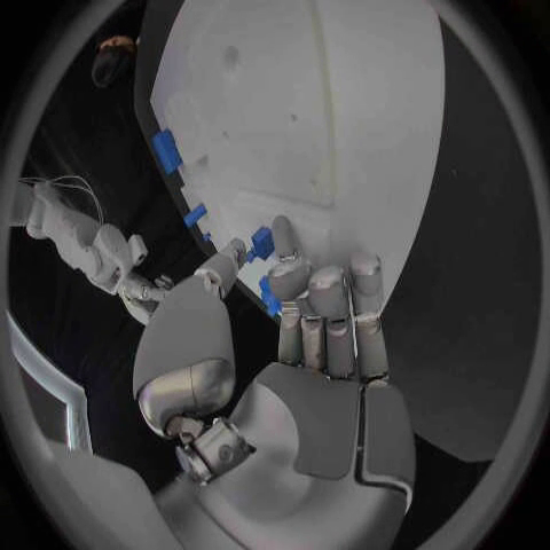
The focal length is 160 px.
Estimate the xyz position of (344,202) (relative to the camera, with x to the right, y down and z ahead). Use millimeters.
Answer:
(41, -37, 91)

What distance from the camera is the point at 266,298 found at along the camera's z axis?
23.9cm

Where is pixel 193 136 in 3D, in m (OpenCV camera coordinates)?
(-0.104, -0.134, 0.146)

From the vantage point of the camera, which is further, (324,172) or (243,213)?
(243,213)

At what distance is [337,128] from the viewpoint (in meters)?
0.068

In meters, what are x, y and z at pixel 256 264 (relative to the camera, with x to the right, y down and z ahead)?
(-0.036, -0.014, 0.244)

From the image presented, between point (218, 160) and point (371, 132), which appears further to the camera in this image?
point (218, 160)

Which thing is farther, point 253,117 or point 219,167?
point 219,167

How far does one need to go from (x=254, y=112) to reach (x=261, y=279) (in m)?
0.186

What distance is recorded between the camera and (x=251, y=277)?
30.8 centimetres

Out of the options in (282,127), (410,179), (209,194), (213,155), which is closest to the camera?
(410,179)

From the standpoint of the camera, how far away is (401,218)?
2.80 inches

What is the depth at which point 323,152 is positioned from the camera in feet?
0.243

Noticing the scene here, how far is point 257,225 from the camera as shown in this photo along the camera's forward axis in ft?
0.529

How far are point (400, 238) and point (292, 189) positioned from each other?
75 millimetres

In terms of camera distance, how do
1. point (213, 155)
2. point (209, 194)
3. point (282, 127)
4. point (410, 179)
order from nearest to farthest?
1. point (410, 179)
2. point (282, 127)
3. point (213, 155)
4. point (209, 194)

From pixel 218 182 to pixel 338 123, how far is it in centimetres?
15.0

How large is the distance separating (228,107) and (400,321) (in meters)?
0.203

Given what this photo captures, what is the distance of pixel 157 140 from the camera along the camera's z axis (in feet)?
0.546

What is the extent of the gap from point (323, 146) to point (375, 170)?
0.030 meters

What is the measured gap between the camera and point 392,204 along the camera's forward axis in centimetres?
7.1

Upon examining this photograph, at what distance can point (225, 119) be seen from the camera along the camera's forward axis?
0.337 feet

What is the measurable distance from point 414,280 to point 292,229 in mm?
97
